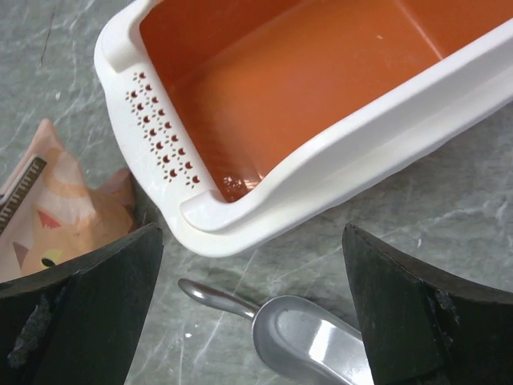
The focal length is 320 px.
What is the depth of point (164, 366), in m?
0.380
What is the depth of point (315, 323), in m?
0.355
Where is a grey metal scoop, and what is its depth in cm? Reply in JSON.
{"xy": [301, 341], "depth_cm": 35.5}
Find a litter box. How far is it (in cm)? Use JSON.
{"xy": [257, 112], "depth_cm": 40.3}
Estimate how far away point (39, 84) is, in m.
0.482
